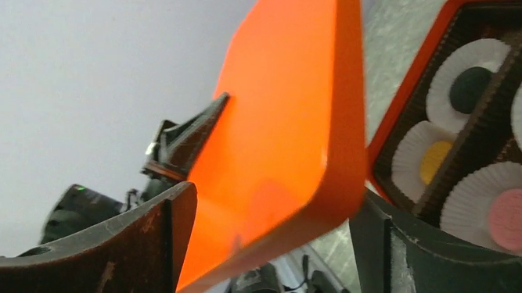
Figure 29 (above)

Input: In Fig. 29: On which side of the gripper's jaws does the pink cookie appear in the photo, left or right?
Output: right
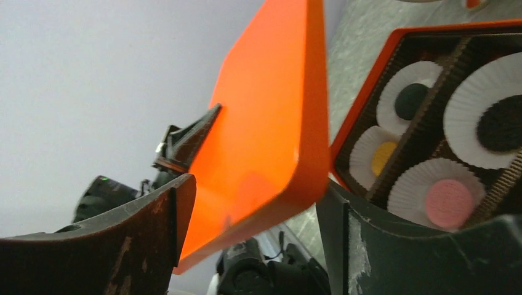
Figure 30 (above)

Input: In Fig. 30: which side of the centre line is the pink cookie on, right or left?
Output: right
